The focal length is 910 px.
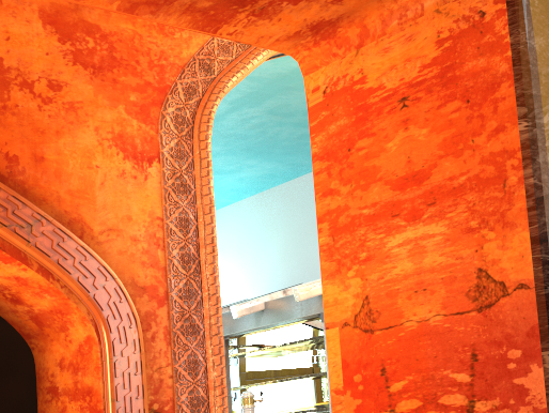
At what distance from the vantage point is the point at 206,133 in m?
5.84

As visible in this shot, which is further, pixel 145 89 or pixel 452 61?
pixel 145 89

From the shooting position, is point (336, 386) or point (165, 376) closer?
point (336, 386)

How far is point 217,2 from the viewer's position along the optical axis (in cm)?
327

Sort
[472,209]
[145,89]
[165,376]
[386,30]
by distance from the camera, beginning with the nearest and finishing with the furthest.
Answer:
[472,209] → [386,30] → [165,376] → [145,89]

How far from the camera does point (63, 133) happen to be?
547 cm

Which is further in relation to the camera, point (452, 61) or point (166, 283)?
point (166, 283)

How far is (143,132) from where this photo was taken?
18.7ft

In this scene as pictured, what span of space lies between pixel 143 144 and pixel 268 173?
662 cm

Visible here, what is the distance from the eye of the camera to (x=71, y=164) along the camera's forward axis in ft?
17.9

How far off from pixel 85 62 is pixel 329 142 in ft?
8.00

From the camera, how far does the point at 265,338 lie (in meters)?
12.8

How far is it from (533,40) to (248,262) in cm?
1074

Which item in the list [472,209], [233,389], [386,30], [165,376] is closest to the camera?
[472,209]

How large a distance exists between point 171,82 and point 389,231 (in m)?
2.93

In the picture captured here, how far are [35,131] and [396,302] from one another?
282cm

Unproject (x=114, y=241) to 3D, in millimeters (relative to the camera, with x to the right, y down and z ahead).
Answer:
(-829, 202, 5477)

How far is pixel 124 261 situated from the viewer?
547cm

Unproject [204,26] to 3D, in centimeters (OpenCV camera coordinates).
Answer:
(-23, -62, 346)

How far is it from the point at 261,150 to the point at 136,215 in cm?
573

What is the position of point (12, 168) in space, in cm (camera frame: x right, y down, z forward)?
(-127, -17, 528)

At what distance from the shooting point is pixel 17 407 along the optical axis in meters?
5.82

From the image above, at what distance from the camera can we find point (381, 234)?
129 inches
